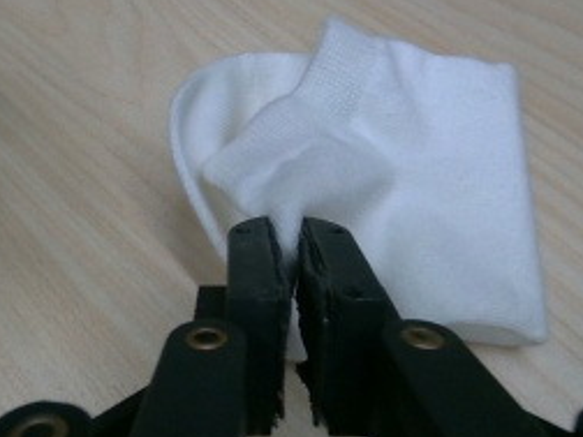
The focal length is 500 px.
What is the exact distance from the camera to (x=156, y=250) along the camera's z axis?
0.128m

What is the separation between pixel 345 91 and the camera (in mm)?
130

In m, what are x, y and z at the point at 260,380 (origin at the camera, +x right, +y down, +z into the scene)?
(-0.005, 0.024, 0.073)

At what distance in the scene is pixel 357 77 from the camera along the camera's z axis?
0.431ft

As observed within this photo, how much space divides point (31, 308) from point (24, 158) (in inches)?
1.74

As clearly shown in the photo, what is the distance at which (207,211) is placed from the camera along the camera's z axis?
0.100m

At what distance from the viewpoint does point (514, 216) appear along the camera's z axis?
12.7 centimetres

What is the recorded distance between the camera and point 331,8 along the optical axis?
171 mm

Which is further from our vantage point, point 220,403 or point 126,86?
point 126,86

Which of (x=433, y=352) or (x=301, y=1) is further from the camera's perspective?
(x=301, y=1)

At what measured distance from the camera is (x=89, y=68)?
150 millimetres

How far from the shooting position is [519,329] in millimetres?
117

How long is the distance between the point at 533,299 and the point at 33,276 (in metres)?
0.121

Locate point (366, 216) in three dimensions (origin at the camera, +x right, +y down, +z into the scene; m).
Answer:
(0.015, 0.000, 0.103)

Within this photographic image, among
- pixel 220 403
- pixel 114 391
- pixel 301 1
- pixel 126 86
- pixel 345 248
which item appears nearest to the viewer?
pixel 220 403

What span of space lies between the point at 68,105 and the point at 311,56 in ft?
0.241

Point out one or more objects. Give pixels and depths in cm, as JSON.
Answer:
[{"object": "folded white sock", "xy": [429, 169], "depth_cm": 12.8}]

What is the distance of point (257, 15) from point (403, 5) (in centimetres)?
5.0
